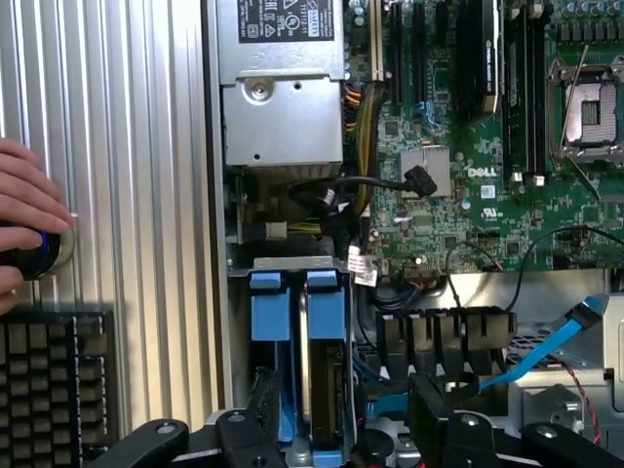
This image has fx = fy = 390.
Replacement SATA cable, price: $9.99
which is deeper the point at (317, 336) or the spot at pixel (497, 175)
The spot at pixel (497, 175).

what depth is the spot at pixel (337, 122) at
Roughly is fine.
20 cm.

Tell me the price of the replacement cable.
$9.99

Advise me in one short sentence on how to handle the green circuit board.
Hold it by its edges and ground yourself first to avoid static damage.

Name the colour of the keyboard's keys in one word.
Black

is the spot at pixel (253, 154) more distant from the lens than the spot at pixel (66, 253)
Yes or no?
No.

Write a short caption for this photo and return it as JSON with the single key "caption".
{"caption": "An open Dell computer seen from above, with a hand and a keyboard to the left"}

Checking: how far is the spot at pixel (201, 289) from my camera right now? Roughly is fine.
38 cm.

